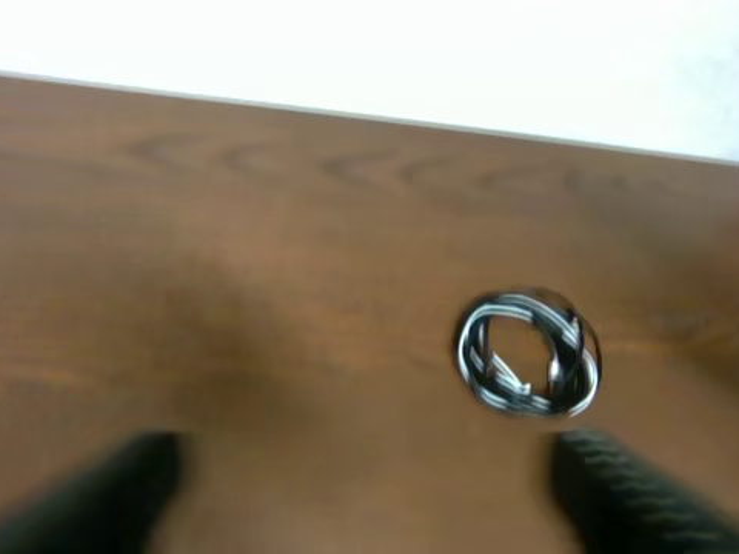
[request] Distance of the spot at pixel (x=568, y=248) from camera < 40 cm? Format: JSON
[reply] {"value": false}
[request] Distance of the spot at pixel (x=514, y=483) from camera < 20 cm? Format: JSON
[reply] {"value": false}
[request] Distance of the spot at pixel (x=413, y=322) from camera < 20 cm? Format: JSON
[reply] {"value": false}
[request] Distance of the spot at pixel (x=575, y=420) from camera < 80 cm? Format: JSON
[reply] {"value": true}
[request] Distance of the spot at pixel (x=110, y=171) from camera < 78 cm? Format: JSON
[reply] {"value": true}
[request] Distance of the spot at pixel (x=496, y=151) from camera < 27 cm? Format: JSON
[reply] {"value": false}
